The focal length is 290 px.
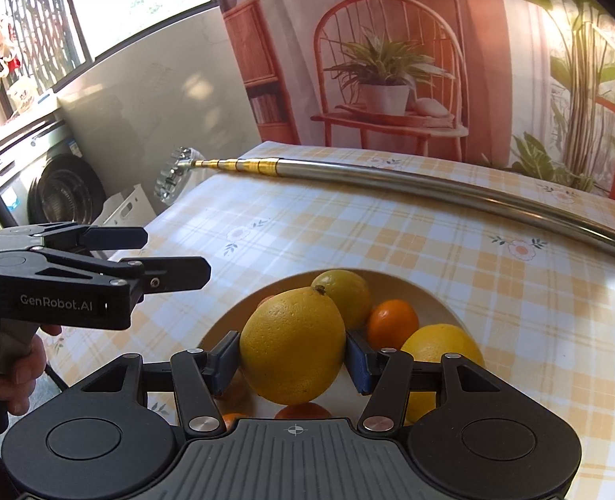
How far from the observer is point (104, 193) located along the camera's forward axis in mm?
1194

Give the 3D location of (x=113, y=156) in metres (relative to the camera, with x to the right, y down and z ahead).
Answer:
(-0.944, -0.478, 1.185)

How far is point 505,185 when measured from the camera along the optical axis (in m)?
0.33

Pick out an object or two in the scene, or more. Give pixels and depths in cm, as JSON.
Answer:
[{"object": "big yellow lemon", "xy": [292, 348], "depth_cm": 11.0}, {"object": "tan bowl", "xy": [436, 304], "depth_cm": 18.8}, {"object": "washing machine", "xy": [64, 193], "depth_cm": 105.1}, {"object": "greenish citrus", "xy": [343, 292], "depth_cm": 19.2}, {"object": "white crate", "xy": [124, 213], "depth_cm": 101.4}]

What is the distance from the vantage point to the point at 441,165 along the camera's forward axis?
0.40 metres

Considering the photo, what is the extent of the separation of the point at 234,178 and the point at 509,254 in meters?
0.43

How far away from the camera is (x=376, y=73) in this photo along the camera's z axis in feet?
2.10

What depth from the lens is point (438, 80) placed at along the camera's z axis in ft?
1.83

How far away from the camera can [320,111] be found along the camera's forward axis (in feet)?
2.70

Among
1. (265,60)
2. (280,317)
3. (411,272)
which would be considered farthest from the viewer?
(265,60)

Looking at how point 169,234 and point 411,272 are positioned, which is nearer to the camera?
point 411,272

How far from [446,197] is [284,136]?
77.4 cm

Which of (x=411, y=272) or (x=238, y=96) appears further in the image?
(x=238, y=96)

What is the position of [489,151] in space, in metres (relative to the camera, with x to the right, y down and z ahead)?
(0.442, -0.242, 0.591)

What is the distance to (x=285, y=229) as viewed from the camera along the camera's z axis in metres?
0.34

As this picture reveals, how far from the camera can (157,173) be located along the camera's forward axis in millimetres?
1277

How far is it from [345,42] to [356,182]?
514 mm

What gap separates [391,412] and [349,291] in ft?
0.44
